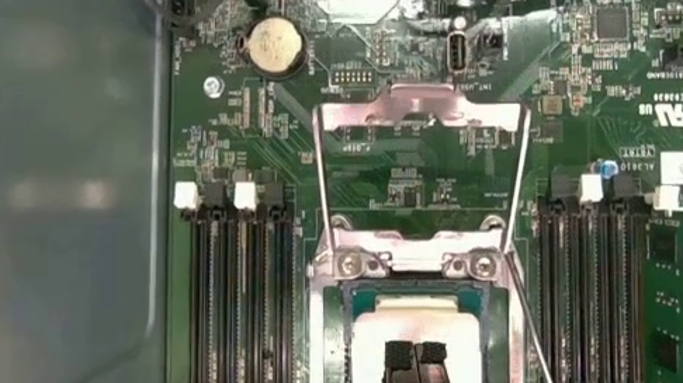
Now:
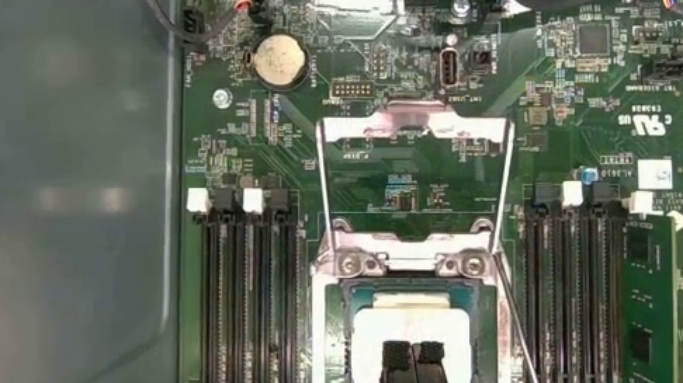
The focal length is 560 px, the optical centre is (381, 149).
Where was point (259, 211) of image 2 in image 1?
[252, 207]
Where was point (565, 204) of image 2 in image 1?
[583, 199]
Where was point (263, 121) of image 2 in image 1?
[257, 111]
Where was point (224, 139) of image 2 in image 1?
[215, 131]
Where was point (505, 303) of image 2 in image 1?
[518, 307]
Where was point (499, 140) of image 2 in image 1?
[513, 129]
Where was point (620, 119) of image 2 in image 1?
[641, 109]
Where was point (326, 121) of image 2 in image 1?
[324, 107]
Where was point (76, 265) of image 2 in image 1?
[46, 266]
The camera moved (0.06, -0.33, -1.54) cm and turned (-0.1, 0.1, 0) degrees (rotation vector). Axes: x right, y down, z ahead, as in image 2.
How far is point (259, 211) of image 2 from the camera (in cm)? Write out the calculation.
Match in image 1: (252, 207)
Lens distortion: small
Corrected for the turn = (252, 207) rotated by (0.1, -0.1, 0) degrees = (251, 206)
Disparity in x = 251 - 259 = -8 px, too small to triangulate
Depth ≈ 20.2 cm
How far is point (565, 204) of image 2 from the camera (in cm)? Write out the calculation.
Match in image 1: (583, 199)
Lens distortion: small
Corrected for the turn = (583, 199) rotated by (0.1, -0.1, 0) degrees = (582, 198)
Disparity in x = 582 - 565 = 17 px
Pixels from centre = 582 - 381 = 201 px
Depth = (focal length × move right - pixels from centre × move ahead) / disparity = (560 × 0.06 - 201 × (-1.54)) / 17 = (33.6 - (-309.54)) / 17 = 343.14 / 17 = 20.2 cm
